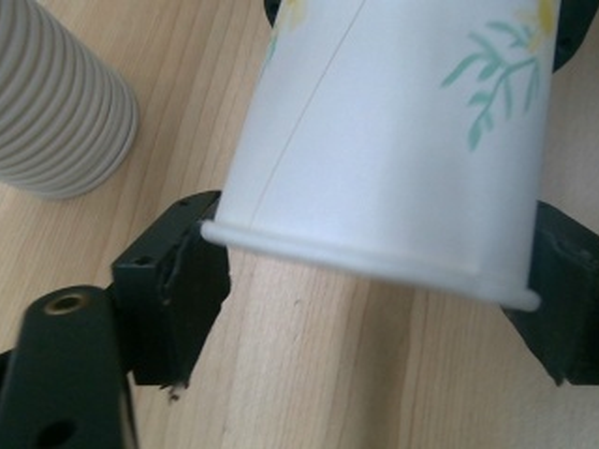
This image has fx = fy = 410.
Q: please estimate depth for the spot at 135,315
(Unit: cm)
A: Roughly 7.5 cm.
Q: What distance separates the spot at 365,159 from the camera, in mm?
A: That's 76 mm.
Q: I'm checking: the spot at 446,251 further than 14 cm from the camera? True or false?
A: false
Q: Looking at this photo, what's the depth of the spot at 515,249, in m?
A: Roughly 0.067 m.
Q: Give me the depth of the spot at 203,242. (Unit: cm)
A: It's roughly 8.7 cm from the lens.
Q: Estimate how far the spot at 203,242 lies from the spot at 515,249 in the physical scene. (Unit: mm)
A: About 61 mm, straight-line.
